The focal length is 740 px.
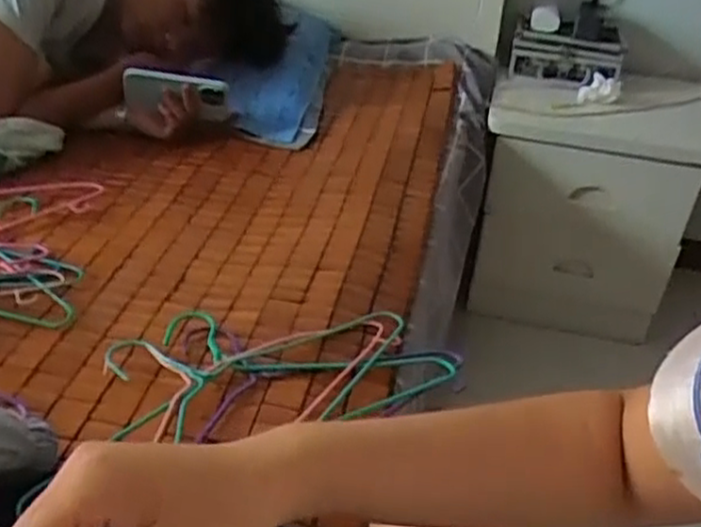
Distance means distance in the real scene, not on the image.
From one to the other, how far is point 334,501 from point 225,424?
0.39m

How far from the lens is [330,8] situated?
131.1 centimetres

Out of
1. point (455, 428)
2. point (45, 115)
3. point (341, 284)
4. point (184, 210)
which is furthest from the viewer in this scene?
point (45, 115)

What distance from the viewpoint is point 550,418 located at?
391 mm

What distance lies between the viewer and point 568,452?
1.244 ft

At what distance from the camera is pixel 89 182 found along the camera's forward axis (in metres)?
1.04

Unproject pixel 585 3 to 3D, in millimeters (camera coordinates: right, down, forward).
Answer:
(440, -487, 1393)

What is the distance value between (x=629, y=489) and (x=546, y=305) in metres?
1.20

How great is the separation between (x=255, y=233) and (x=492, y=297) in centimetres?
71.2

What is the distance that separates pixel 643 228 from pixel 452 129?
0.45 m

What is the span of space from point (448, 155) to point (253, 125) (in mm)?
324

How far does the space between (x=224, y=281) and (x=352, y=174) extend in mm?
280

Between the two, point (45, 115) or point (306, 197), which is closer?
point (306, 197)

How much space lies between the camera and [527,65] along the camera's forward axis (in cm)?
139.2

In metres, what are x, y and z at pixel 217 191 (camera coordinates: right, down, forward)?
(-0.196, -0.105, 1.096)

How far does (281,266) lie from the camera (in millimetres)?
941

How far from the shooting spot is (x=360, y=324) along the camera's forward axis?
84.6cm

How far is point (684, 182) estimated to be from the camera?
1351mm

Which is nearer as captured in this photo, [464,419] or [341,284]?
[464,419]

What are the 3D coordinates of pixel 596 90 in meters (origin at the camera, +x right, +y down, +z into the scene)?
(0.456, -0.321, 1.374)

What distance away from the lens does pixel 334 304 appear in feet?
2.85

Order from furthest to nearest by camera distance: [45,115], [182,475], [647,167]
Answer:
[647,167]
[45,115]
[182,475]

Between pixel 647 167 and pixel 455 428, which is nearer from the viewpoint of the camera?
pixel 455 428
